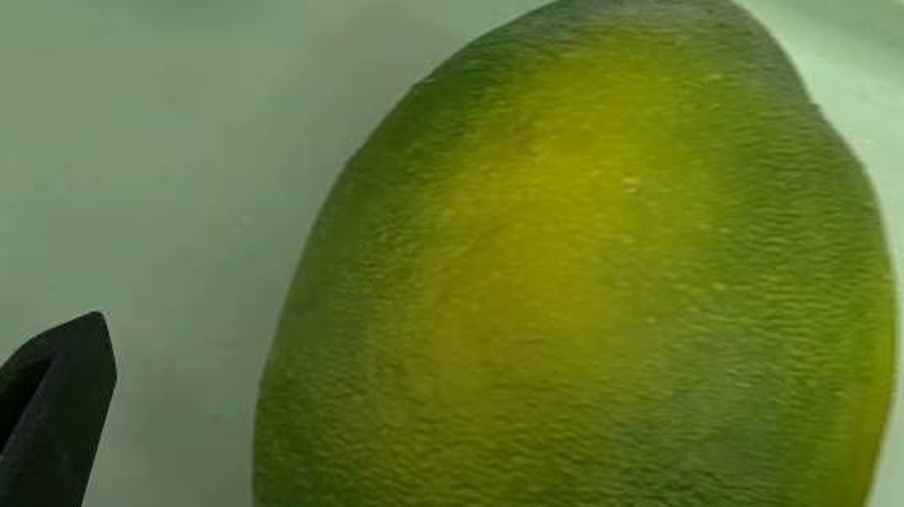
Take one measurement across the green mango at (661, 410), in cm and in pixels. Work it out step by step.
Actual size ≈ 5.7 cm
Endpoints: (290, 291), (873, 478)
Size in the image = √((873 − 290)² + (478 − 291)²) = 612 px
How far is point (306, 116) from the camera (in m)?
0.149
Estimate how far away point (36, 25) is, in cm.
14.9
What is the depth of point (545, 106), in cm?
9.3
